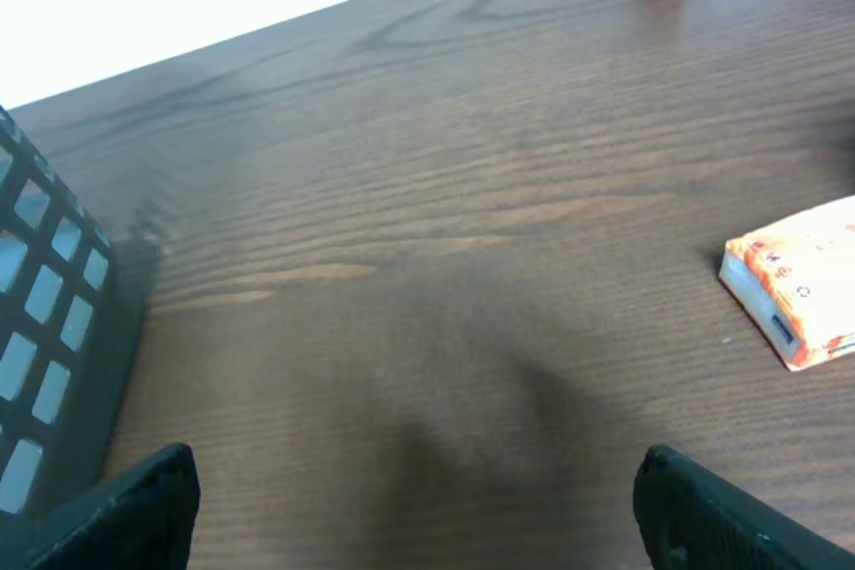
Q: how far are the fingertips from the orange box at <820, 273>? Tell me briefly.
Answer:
My estimate: 188 mm.
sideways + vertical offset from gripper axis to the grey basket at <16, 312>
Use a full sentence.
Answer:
It's 160 mm left and 28 mm down in the gripper's frame.
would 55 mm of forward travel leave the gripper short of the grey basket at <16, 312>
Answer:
yes
